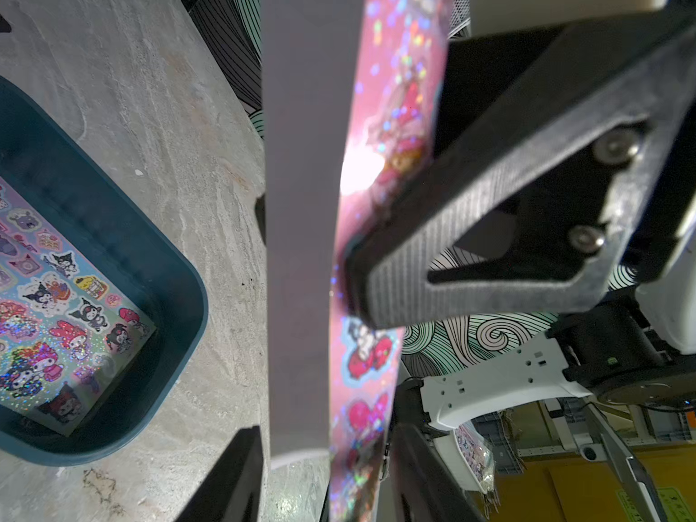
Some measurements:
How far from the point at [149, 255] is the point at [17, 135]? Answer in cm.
approximately 12.2 centimeters
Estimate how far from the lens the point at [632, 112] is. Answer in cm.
approximately 6.8 centimeters
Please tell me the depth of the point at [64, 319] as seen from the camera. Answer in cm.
approximately 22.5 centimeters
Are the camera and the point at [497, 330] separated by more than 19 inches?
yes
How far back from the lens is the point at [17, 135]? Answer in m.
approximately 0.215 meters
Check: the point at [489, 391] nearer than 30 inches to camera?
yes
